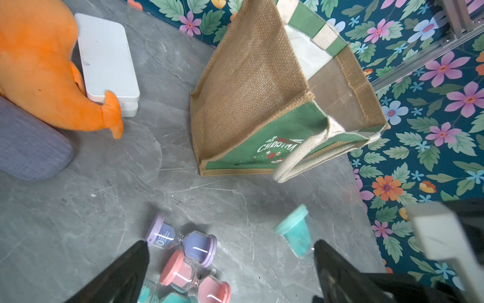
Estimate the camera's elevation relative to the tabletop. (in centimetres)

30.5

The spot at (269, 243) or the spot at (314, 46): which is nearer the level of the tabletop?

spot at (269, 243)

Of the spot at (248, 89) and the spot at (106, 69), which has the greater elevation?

spot at (248, 89)

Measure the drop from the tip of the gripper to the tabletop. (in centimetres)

21.3

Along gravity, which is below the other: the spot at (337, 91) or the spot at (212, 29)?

spot at (212, 29)

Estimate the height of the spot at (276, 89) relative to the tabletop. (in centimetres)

21.3

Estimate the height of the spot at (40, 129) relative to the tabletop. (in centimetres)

3.6

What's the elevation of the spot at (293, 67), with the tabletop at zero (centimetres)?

23.7

